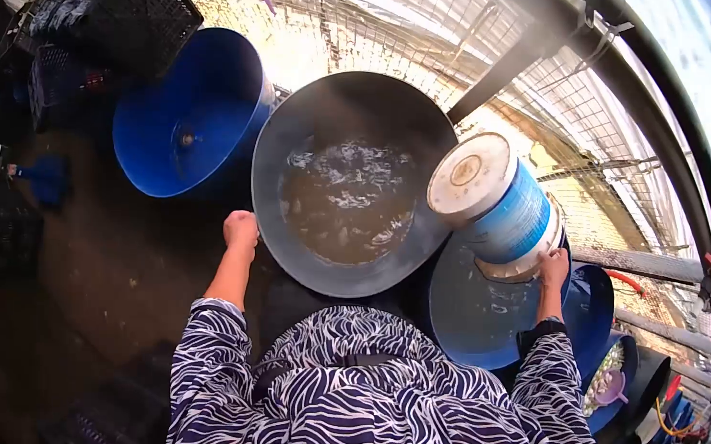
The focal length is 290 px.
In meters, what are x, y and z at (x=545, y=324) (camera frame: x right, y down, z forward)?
(0.331, 0.170, 0.404)

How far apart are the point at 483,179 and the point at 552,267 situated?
232 millimetres

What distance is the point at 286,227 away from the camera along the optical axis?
3.542ft

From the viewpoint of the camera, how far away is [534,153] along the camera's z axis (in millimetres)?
1782

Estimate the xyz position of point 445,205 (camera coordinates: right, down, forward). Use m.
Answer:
(0.188, -0.034, 0.593)

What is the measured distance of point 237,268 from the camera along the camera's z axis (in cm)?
41.2

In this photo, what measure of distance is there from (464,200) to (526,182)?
145mm

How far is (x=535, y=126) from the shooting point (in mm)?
1753

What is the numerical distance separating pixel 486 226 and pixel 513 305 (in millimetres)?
542

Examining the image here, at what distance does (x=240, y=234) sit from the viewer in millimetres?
461

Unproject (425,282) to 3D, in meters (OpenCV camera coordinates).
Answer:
(0.186, 0.158, 0.752)

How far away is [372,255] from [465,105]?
0.651m

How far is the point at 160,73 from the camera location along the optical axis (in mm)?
702

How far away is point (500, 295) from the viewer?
91.4cm

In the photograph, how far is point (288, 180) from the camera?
1072mm

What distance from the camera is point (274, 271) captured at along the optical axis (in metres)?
0.844
